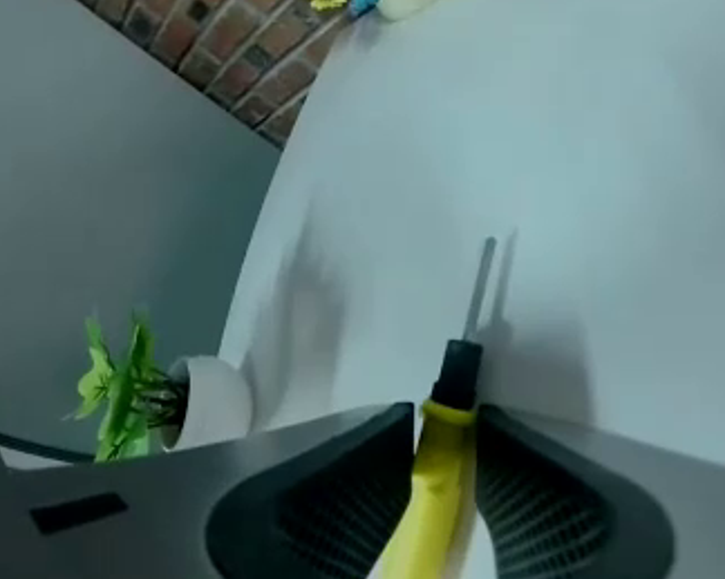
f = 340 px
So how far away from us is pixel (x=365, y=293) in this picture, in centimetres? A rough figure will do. 17
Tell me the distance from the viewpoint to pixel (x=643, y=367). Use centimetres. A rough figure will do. 8
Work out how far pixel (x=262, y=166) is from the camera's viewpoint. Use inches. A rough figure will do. 20
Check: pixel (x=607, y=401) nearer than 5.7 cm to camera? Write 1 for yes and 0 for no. 0
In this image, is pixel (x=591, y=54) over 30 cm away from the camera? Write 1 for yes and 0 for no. 0
